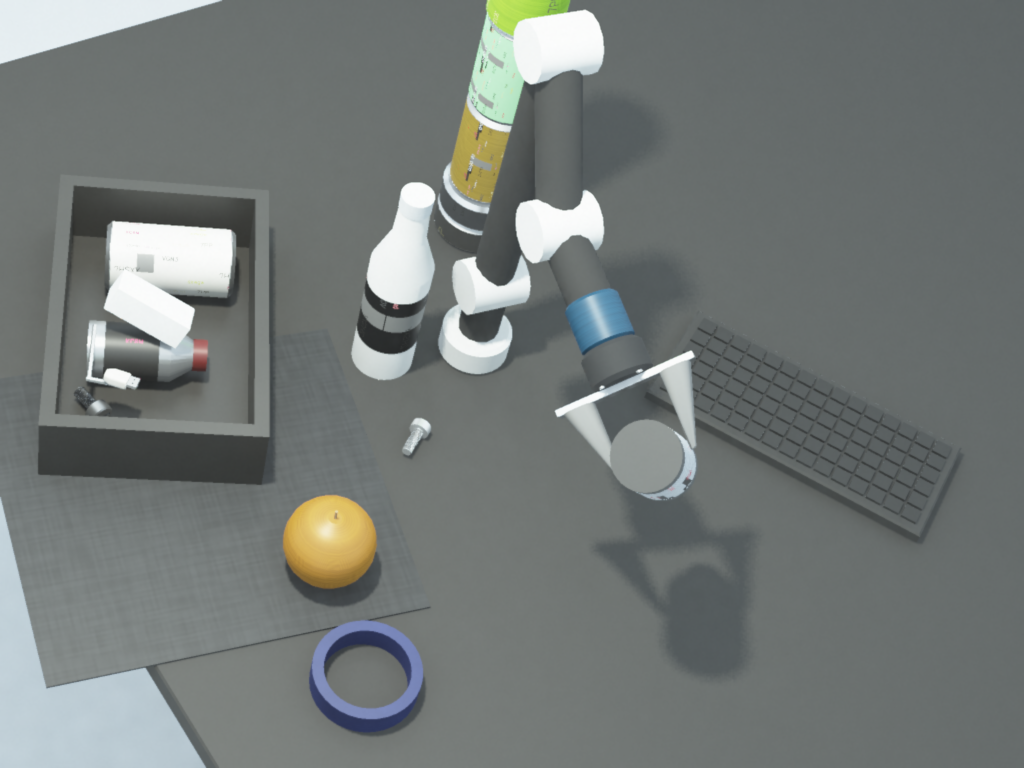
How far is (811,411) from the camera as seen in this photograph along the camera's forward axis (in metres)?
1.946

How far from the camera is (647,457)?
155.3 cm

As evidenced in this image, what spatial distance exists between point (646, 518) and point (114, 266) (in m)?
0.559

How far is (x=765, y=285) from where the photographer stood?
2.065 m

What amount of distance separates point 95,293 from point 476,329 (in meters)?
0.370

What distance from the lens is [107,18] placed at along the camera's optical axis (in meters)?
3.164

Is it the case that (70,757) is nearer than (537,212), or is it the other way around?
(537,212)

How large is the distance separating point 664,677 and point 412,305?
0.413 meters

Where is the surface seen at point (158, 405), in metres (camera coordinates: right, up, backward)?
(-0.330, -0.020, -1.811)

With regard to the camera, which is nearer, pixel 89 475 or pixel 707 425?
pixel 89 475

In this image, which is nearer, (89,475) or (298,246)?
(89,475)

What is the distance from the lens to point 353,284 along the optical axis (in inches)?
76.97

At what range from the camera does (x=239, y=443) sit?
68.05 inches

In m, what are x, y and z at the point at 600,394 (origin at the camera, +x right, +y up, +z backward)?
(0.074, -0.009, -1.627)

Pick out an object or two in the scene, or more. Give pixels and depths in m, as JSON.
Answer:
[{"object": "hex key", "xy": [91, 358], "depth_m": 1.760}, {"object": "bolt", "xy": [417, 433], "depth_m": 1.839}]

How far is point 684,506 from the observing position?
73.38 inches

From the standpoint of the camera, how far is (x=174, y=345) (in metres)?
1.781

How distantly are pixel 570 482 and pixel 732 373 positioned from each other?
224 millimetres
